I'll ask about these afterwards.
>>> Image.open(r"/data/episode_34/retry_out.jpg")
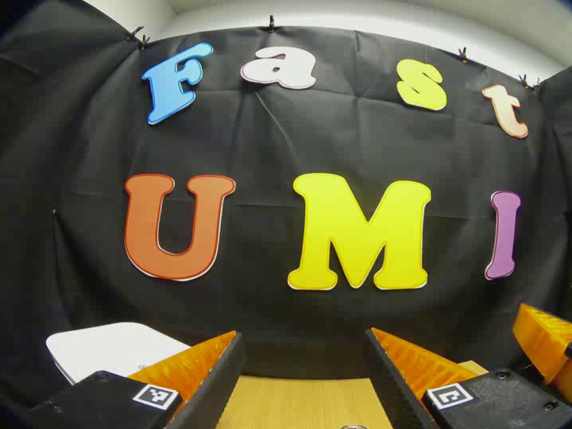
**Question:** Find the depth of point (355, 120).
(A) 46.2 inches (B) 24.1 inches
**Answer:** B

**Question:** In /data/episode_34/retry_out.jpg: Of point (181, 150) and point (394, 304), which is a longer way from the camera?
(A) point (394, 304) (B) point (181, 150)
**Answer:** B

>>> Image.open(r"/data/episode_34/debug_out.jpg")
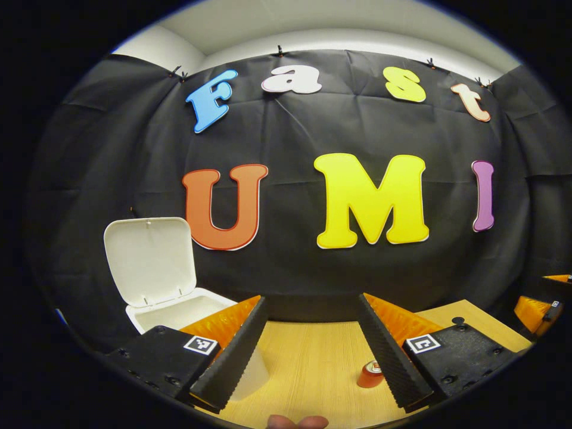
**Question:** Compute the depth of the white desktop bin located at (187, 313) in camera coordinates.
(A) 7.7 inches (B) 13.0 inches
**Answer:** B

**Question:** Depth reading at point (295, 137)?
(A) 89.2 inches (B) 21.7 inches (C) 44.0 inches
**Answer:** B

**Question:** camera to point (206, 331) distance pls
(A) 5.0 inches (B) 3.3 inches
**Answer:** B

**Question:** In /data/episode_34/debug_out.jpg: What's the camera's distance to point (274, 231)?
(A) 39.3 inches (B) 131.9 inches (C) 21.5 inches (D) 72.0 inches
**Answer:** C

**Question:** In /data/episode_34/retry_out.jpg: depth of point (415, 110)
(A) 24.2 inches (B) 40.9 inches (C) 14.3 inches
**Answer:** A

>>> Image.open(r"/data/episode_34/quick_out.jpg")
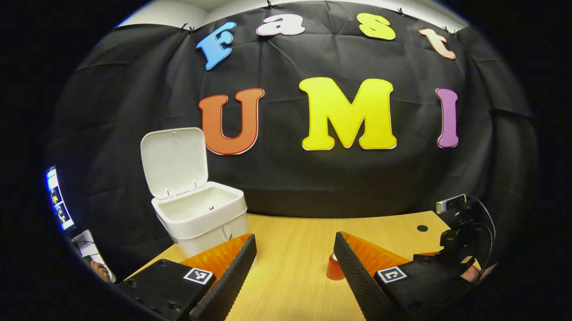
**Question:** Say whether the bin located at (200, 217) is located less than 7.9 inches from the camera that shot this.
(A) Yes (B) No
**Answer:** B

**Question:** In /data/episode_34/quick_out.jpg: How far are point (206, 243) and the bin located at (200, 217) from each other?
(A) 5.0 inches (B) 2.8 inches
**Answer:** B

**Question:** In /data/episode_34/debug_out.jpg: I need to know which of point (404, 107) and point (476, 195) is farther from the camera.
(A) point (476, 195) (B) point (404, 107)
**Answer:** B

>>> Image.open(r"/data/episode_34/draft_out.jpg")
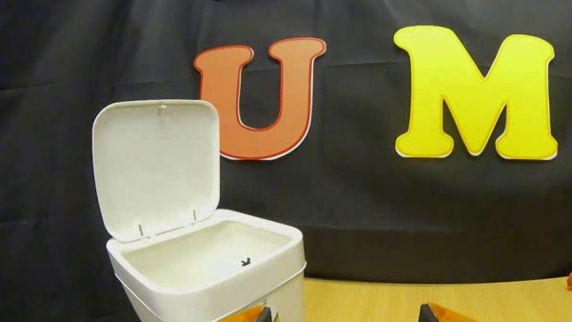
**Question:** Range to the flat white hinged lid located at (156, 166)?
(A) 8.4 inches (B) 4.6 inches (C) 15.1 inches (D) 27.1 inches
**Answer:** C

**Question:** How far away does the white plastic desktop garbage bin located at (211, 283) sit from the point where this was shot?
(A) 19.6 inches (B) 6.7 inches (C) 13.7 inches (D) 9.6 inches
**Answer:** D

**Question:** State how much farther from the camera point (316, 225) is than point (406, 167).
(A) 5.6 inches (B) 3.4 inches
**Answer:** B

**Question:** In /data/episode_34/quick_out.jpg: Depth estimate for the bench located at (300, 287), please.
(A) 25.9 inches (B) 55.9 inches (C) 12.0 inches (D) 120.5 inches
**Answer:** C

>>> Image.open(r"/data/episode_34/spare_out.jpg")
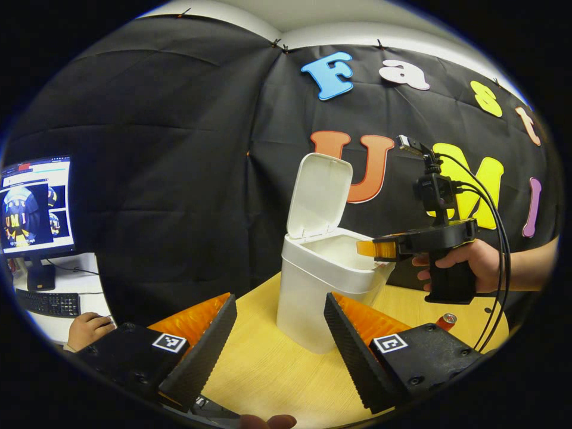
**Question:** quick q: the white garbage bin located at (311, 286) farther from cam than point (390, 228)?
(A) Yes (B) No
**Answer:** B

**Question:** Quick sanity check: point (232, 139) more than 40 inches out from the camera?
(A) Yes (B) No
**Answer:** B

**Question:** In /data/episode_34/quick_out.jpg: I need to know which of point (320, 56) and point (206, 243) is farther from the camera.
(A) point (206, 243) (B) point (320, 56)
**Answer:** B

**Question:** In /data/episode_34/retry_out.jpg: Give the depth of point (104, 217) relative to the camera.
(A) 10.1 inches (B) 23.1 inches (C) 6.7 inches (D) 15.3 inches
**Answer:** B

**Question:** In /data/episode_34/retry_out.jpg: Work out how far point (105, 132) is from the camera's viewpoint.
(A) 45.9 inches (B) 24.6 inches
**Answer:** B

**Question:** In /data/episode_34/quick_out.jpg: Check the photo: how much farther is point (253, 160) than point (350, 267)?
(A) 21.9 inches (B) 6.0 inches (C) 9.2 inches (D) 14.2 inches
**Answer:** A

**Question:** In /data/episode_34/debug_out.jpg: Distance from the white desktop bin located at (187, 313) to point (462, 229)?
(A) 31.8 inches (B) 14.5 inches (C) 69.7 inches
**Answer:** A

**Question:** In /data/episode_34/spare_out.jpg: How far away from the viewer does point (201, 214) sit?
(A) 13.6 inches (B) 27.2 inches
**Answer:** B

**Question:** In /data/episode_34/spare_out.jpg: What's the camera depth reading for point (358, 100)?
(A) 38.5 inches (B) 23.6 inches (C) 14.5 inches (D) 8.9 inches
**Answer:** B

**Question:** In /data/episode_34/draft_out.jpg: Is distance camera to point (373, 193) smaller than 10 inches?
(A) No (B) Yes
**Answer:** A

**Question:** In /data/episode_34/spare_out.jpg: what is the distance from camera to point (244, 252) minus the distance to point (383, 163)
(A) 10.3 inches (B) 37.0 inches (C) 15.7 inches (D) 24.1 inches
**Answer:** A

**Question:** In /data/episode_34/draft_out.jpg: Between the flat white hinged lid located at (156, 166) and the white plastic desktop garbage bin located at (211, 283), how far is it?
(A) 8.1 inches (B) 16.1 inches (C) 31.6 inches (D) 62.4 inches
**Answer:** A

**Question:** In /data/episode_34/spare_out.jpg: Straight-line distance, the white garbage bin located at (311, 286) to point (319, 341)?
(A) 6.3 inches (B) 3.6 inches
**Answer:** A

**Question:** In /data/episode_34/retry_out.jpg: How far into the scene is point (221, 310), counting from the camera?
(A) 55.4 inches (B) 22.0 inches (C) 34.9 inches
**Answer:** B

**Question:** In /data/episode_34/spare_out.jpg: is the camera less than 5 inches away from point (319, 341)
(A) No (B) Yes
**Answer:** A

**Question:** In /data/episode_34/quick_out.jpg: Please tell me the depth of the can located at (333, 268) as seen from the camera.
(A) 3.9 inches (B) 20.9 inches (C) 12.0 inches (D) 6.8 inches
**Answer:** C

